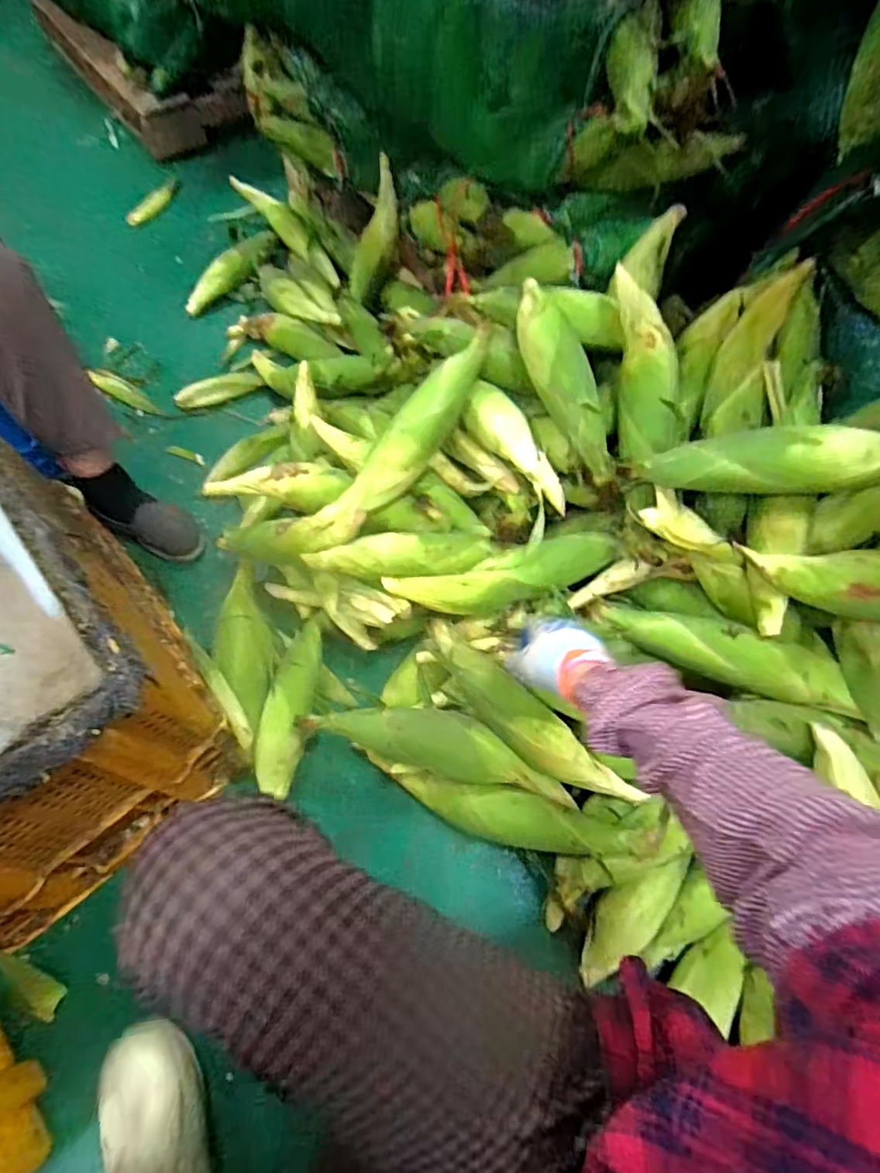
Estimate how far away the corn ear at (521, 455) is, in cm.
75.9
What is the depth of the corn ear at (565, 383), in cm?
71.8
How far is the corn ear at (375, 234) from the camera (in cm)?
115.7
